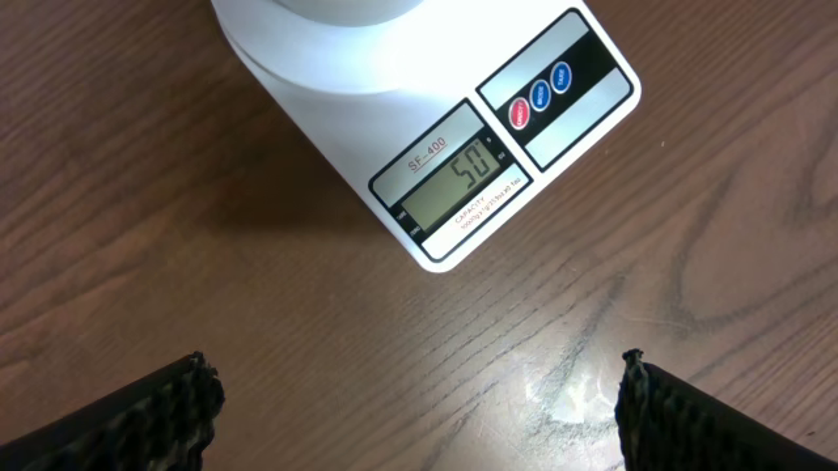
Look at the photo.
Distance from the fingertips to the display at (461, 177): 14 centimeters.
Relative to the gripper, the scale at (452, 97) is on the right.
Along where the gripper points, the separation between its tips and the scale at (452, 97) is 15 centimeters.
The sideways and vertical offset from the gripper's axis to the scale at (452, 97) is 2 centimeters right and 4 centimeters up.
